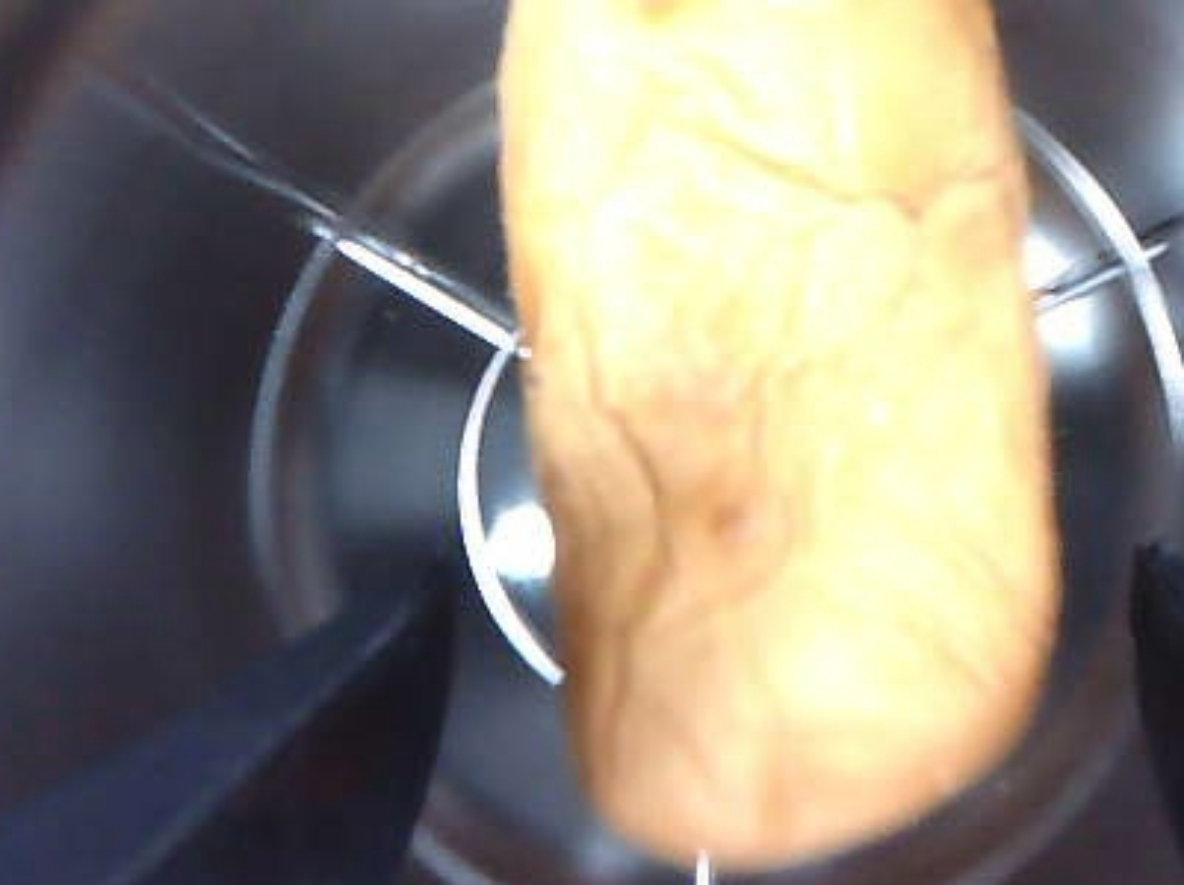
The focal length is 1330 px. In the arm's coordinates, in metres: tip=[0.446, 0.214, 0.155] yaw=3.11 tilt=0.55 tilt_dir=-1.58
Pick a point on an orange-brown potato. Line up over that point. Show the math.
Orange-brown potato: at (775, 355)
Where the gripper would land: (801, 598)
Gap right in the picture ~ -0.003 m
Gap up in the picture ~ 0.020 m
Picture right, in the arm's axes = (cos(yaw), sin(yaw)) = (cos(3.11), sin(3.11)) = (-1.000, 0.032)
Picture up, in the arm's axes = (-sin(yaw), cos(yaw)) = (-0.032, -1.000)
Move = gap right * picture right + gap up * picture up = -0.003 * (-1.000, 0.032) + 0.020 * (-0.032, -1.000) = (0.002, -0.020) m
Target = tip + move = (0.446, 0.214) + (0.002, -0.020) = (0.448, 0.194) m
Distance to move = sqrt(0.002**2 + (-0.020)**2) = 0.02010 m
Lined up before the move (within 0.02 m)? 0.02010 >= 0.02, so no
